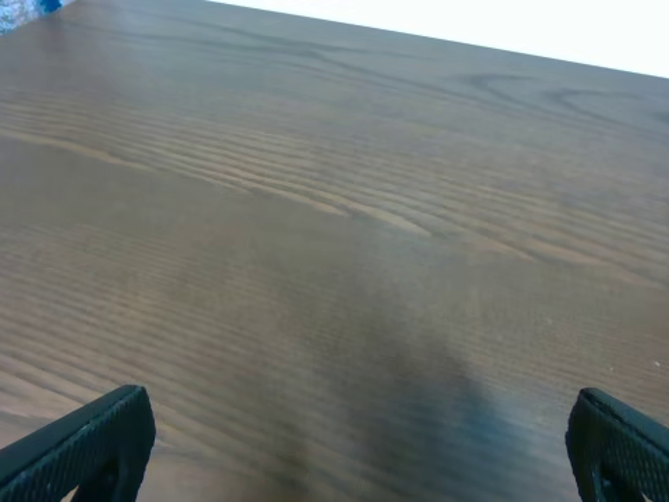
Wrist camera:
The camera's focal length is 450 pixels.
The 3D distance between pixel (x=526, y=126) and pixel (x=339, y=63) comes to 21.4 cm.
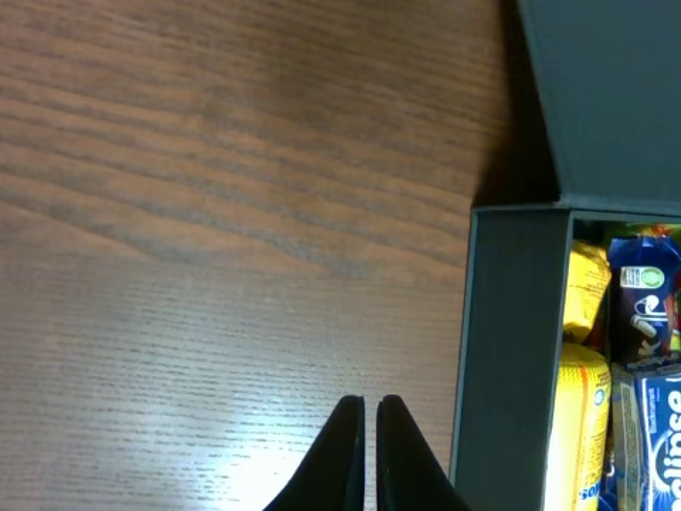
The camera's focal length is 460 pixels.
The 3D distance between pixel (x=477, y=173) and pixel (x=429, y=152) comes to 2.9 cm.
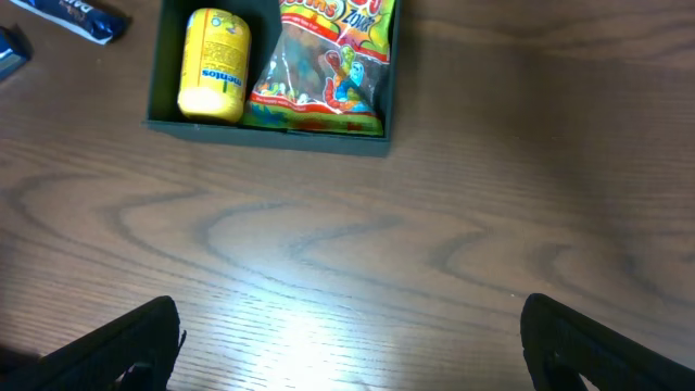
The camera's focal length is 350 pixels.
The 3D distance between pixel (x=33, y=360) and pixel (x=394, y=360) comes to 36.7 cm.
